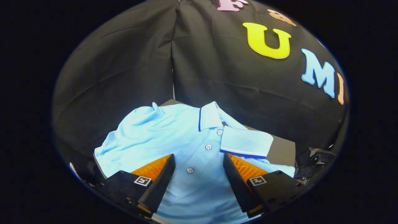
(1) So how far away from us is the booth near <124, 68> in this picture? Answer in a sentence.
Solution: The booth near <124, 68> is at a depth of 0.380 m.
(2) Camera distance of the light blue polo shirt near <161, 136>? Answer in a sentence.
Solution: The light blue polo shirt near <161, 136> appears at a camera distance of 0.172 m.
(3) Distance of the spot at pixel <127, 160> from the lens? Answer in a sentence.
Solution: The camera is separated from the spot at pixel <127, 160> by 0.123 m.
